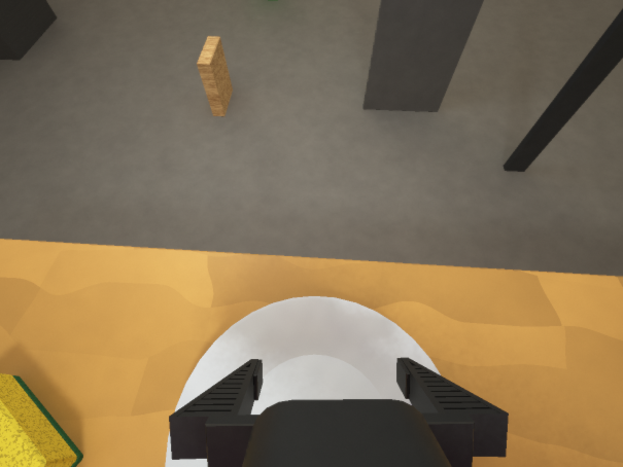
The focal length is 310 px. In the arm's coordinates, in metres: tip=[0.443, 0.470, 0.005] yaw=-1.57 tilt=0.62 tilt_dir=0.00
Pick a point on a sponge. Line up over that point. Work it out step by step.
Sponge: pixel (19, 439)
Where the gripper would land if lowered straight down: (324, 383)
Gap right in the image ≈ -0.188 m
Gap up in the image ≈ -0.033 m
Image right, in the arm's axes = (cos(yaw), sin(yaw)) = (cos(-1.57), sin(-1.57)) = (0.001, -1.000)
Image up, in the arm's axes = (-sin(yaw), cos(yaw)) = (1.000, 0.001)
Move = gap right × image right + gap up × image up = -0.188 × (0.001, -1.000) + (-0.033) × (1.000, 0.001) = (-0.033, 0.188) m
Target = tip + move = (0.443, 0.470) + (-0.033, 0.188) = (0.410, 0.658) m
Distance to move = √((-0.033)² + 0.188²) = 0.191 m
Lined up before moving (within 0.02 m)? 0.191 ≥ 0.02, so no
